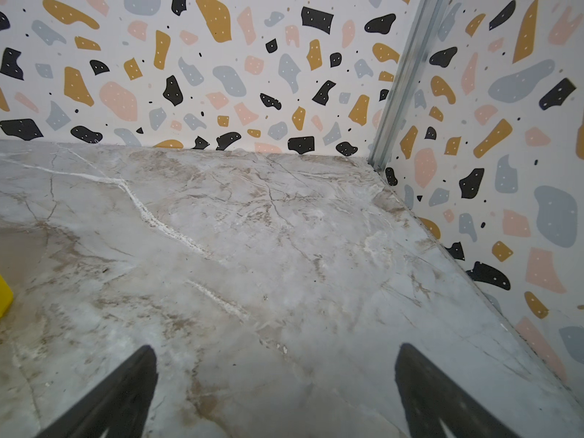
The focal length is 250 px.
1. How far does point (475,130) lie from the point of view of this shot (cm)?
35.3 cm
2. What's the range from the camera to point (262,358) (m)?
0.185 m
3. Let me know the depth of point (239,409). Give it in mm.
159 mm
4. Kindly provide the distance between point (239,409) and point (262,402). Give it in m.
0.016 m
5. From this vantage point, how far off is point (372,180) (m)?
0.429 m
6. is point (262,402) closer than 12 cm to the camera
no
